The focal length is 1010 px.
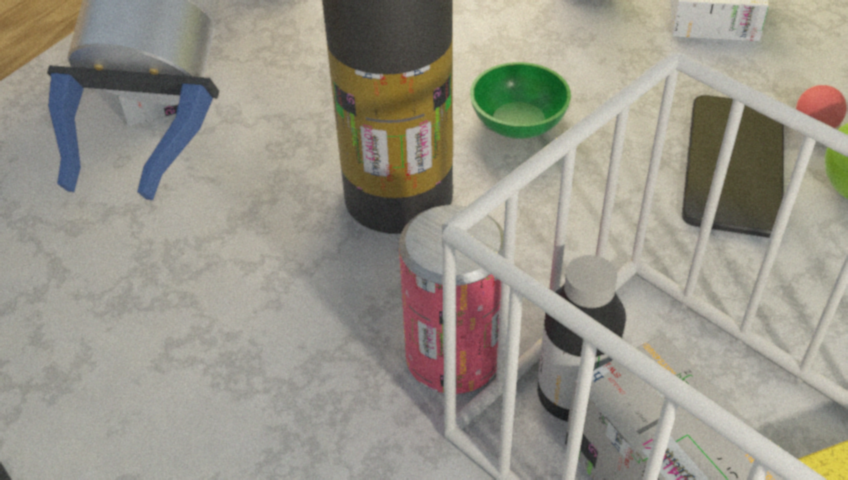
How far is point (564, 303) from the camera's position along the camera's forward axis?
0.48 meters

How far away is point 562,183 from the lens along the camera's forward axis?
0.59 m

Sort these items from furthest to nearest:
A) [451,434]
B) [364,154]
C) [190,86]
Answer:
[364,154] > [451,434] > [190,86]

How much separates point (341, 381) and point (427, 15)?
252 millimetres

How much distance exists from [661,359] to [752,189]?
0.814ft

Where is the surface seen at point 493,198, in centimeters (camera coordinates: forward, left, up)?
(52.8, -3.6, 2.2)

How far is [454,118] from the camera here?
2.878 feet

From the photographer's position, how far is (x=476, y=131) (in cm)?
86.5

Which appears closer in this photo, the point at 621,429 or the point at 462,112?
the point at 621,429

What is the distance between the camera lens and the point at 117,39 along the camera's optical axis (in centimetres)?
55.2

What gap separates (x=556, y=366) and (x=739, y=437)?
20.8 centimetres

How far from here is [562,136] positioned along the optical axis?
0.56 meters

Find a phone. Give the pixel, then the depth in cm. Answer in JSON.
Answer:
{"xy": [745, 173], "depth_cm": 81.0}

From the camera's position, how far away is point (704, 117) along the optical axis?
858 mm

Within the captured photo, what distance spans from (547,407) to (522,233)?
16.3 cm

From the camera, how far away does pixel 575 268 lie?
59.6 centimetres

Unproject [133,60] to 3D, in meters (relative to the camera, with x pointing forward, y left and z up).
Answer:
(0.565, 0.163, 0.100)

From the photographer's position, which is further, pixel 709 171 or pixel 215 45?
pixel 215 45

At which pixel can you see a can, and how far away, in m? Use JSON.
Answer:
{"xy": [469, 303], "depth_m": 0.609}
